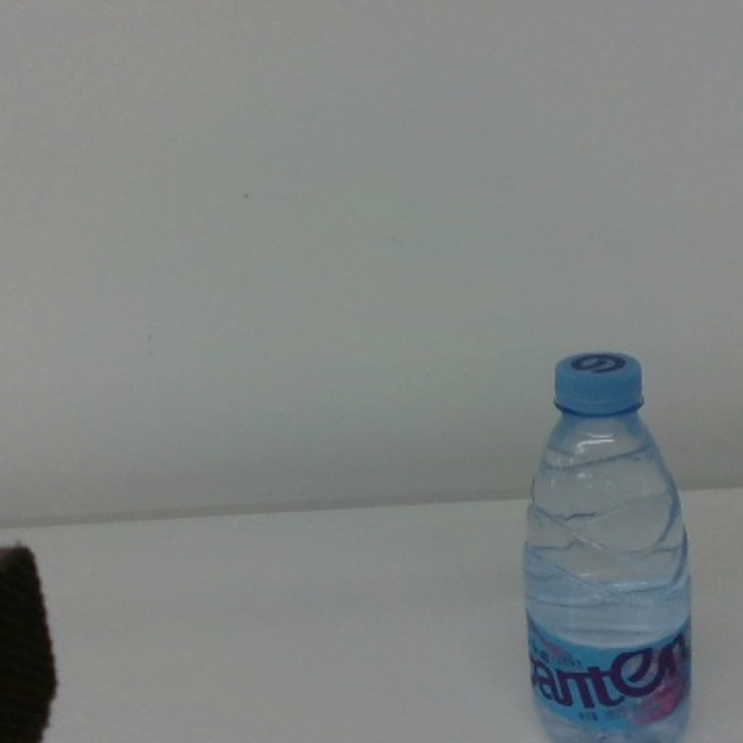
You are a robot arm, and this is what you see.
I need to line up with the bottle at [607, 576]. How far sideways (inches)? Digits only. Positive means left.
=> -3.1
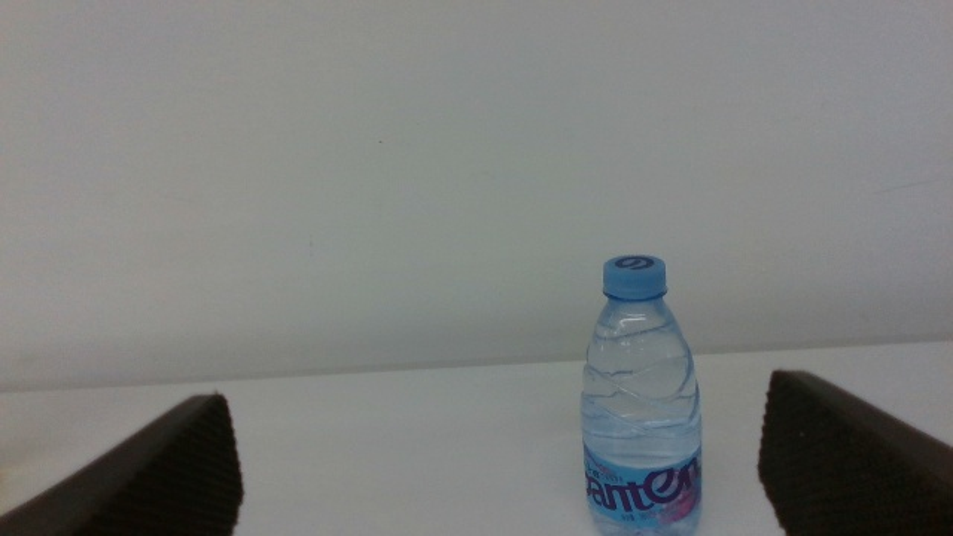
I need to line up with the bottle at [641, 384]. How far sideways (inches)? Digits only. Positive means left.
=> -3.1
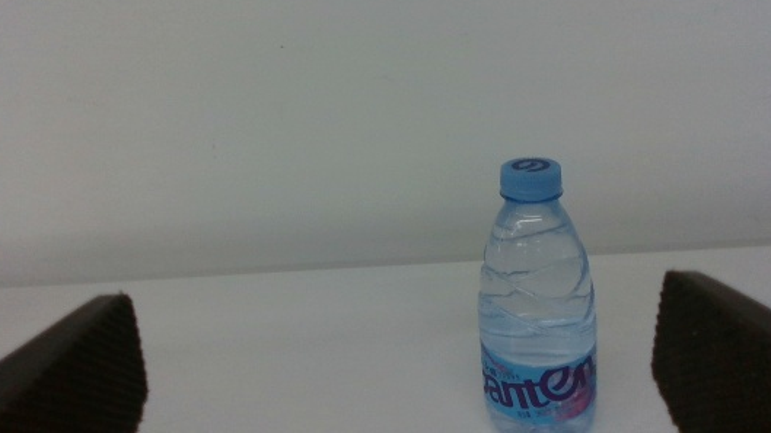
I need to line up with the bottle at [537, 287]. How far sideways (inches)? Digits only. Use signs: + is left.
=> -3.1
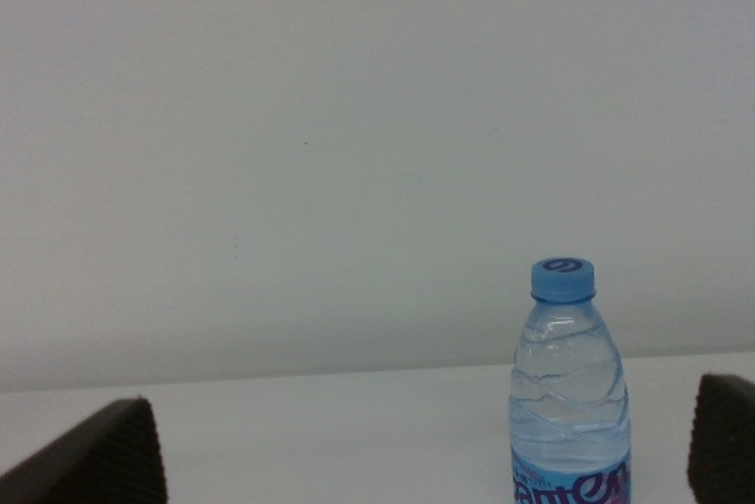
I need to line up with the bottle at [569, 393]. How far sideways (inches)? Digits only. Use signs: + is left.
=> -3.1
